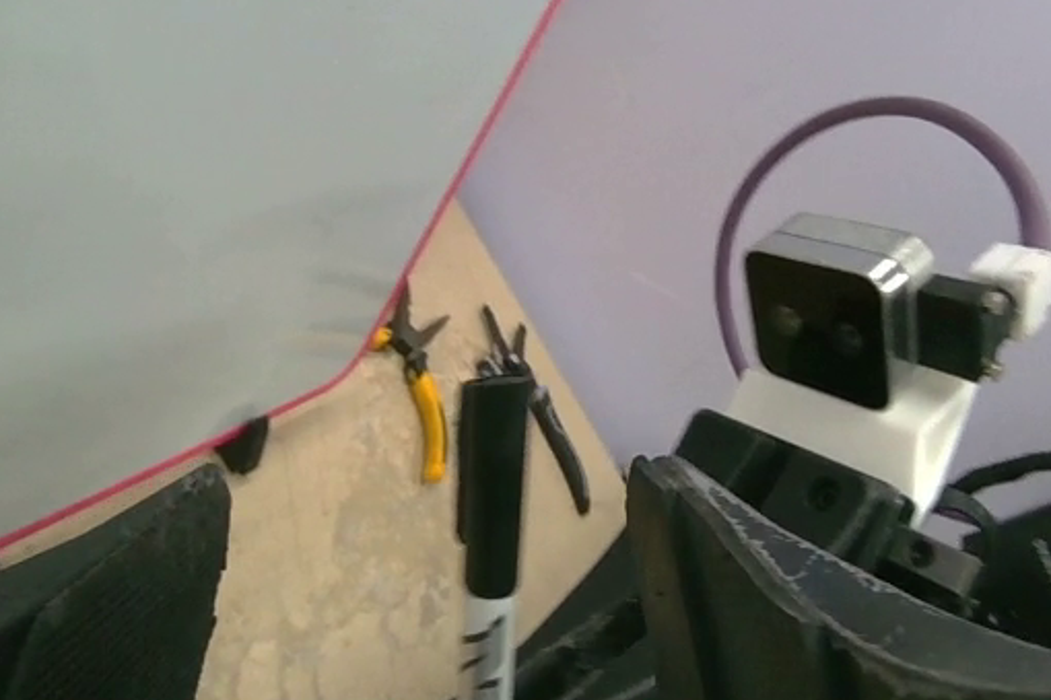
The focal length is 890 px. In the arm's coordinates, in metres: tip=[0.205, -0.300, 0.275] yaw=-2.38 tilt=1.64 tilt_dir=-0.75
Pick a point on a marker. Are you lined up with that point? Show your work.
Marker: pixel (493, 396)
Spot straight below the gripper: (444, 472)
Error right in the image ≈ -0.004 m
Error up in the image ≈ 0.005 m
Image right, in the arm's axes = (cos(yaw), sin(yaw)) = (cos(-2.38), sin(-2.38)) = (-0.724, -0.690)
Image up, in the arm's axes = (-sin(yaw), cos(yaw)) = (0.690, -0.724)
Move = error right × image right + error up × image up = -0.004 × (-0.724, -0.690) + 0.005 × (0.690, -0.724) = (0.006, -0.001) m
Target = tip + move = (0.205, -0.300) + (0.006, -0.001) = (0.211, -0.301) m
Distance to move = √(0.006² + (-0.001)²) = 0.006 m
Lined up (within 0.02 m)? 0.006 < 0.02, so yes
